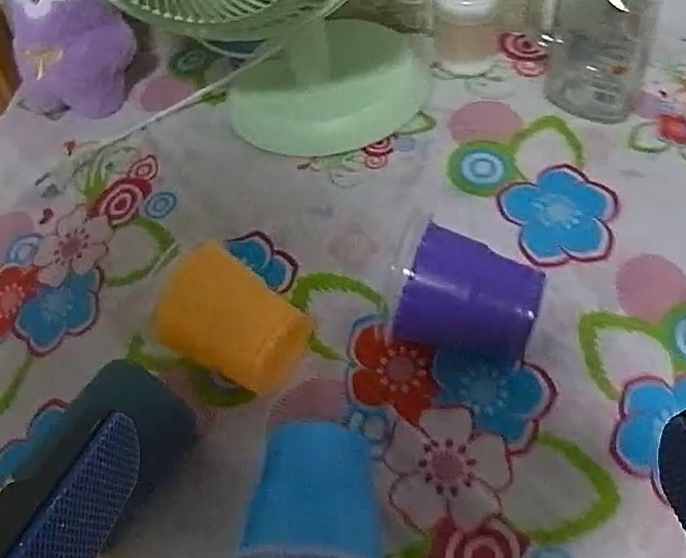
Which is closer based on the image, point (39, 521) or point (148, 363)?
point (39, 521)

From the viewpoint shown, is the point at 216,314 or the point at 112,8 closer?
the point at 216,314

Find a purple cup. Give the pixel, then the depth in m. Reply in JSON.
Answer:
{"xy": [470, 293], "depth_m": 0.317}

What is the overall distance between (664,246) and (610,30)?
15.6 centimetres

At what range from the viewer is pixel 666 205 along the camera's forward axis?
1.324 ft

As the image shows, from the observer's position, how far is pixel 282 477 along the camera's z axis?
0.279 meters

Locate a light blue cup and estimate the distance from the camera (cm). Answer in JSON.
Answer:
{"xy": [313, 508], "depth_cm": 25.9}

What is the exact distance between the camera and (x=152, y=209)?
0.470 meters

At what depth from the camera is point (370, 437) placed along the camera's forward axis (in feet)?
1.117

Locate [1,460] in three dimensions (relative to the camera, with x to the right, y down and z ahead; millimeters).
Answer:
(-222, 120, 356)

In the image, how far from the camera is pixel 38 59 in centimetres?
50.6

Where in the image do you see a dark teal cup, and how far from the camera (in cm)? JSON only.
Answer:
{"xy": [159, 423], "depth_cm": 31.7}

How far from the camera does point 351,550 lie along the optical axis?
24.4 cm

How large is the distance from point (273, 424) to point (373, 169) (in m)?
0.206

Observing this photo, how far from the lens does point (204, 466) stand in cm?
34.2

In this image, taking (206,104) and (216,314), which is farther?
(206,104)

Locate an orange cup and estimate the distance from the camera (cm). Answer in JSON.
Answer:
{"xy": [230, 317], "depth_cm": 33.3}

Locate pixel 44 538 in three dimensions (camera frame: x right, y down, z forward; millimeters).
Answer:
(-44, 39, 81)

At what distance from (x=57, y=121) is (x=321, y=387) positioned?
15.54 inches

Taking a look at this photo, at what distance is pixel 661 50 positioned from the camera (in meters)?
0.509

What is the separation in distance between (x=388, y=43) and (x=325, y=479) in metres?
0.384
